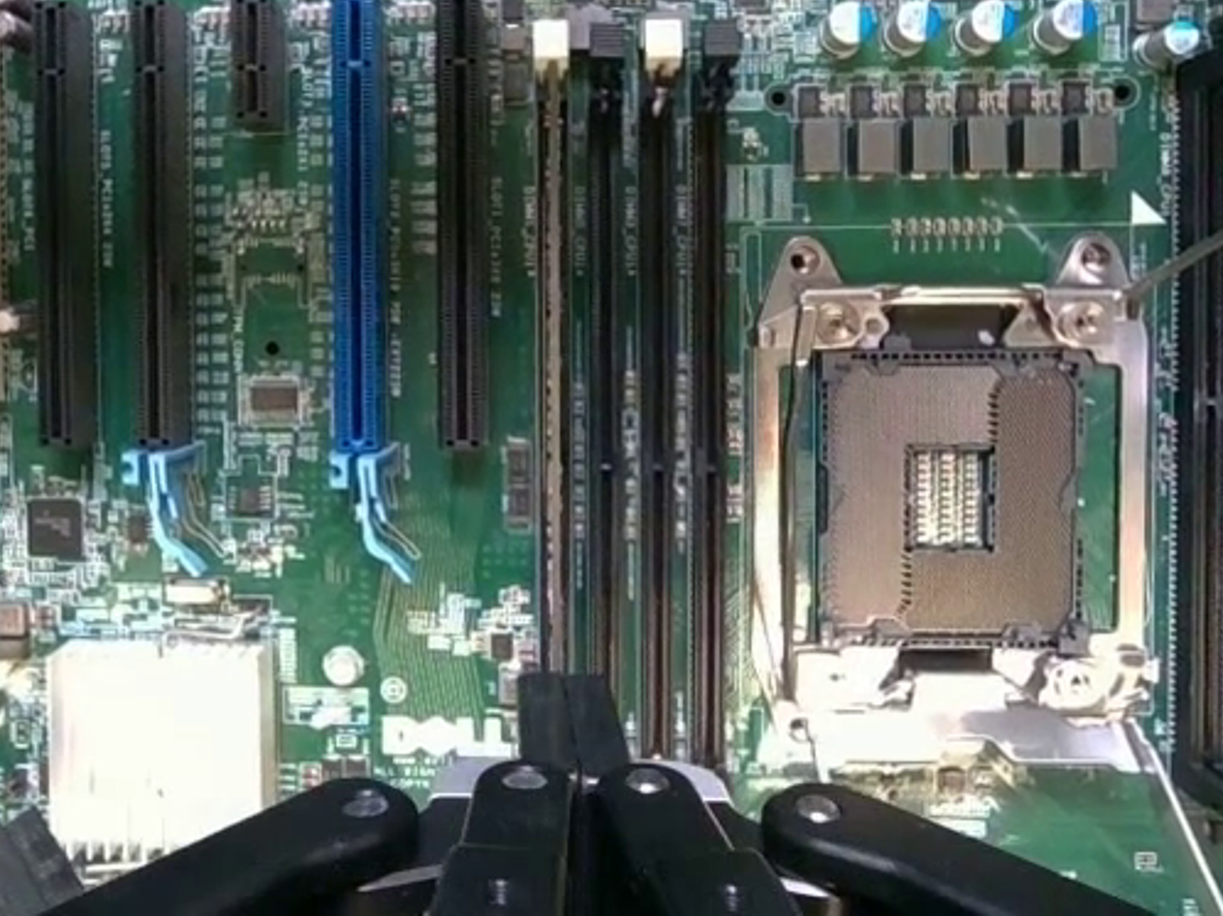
Q1. How much jaw opening does the bare metal CPU socket require in cm? Leave out the unit.
A1. 4.8

Q2. Please tell me the depth of the bare metal CPU socket as seen from the camera. (Unit: cm) Leave out the unit.
A2. 19.1

Q3. What's the depth to the green motherboard in cm? Leave out the unit.
A3. 19.1

Q4. Calculate the distance from the green motherboard @ (x=693, y=143) to the bare metal CPU socket @ (x=949, y=450). (Unit: cm) Leave out the unit.
A4. 7.9

